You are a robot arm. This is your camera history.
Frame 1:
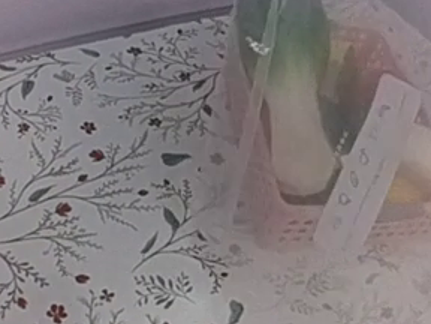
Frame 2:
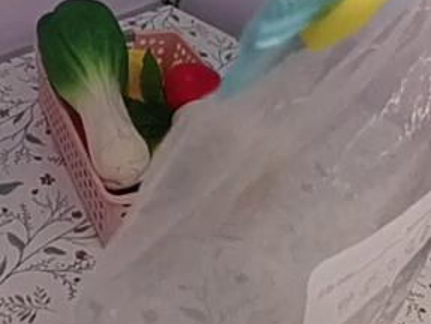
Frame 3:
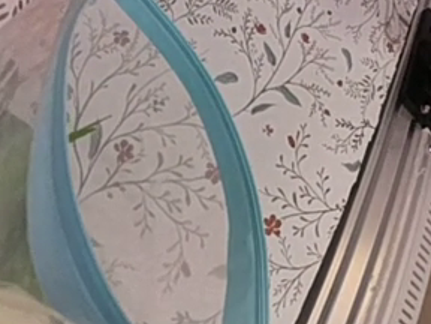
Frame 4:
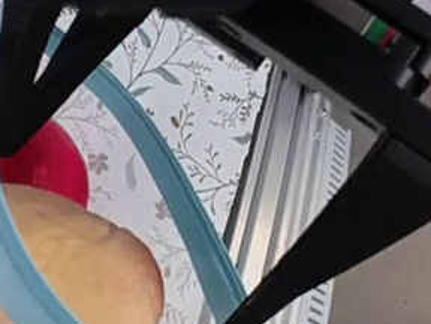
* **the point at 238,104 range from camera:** 48.8 cm
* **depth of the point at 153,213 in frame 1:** 48.5 cm
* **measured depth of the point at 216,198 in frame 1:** 51.0 cm
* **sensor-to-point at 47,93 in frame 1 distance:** 55.6 cm
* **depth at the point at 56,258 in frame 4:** 11.8 cm
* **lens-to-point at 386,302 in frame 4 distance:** 52.8 cm
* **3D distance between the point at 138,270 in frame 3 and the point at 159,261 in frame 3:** 1.7 cm
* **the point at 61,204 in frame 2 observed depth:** 52.6 cm
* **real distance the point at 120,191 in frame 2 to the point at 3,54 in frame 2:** 38.7 cm
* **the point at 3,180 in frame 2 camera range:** 53.1 cm
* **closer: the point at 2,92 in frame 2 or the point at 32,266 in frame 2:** the point at 32,266 in frame 2
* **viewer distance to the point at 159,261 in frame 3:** 33.8 cm
